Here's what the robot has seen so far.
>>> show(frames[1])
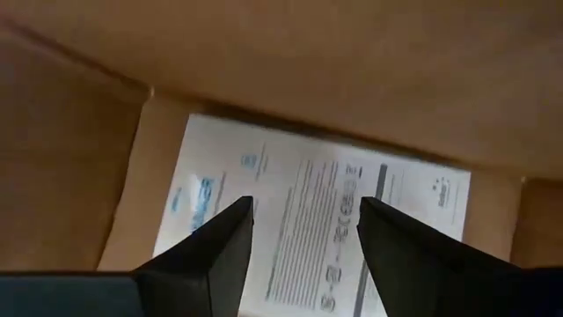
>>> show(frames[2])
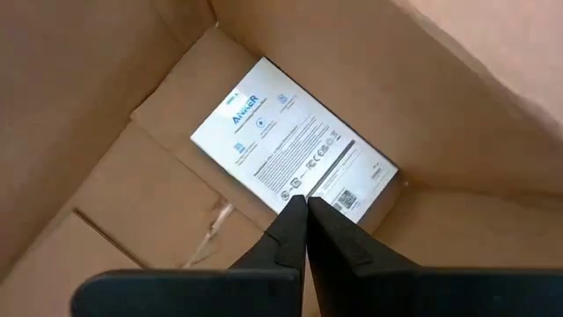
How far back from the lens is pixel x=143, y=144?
about 8.8 inches
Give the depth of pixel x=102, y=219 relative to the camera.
about 8.6 inches
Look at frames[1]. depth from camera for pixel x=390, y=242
about 3.1 inches
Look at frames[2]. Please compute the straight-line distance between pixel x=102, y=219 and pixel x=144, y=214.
about 1.3 inches
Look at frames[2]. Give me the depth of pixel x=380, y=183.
about 8.8 inches
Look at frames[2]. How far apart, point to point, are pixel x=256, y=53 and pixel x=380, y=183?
about 5.6 inches
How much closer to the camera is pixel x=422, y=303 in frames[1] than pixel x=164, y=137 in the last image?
6.2 inches
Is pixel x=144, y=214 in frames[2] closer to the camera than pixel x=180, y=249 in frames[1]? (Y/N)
N
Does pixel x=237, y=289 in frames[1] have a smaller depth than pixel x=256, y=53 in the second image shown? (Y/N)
Y
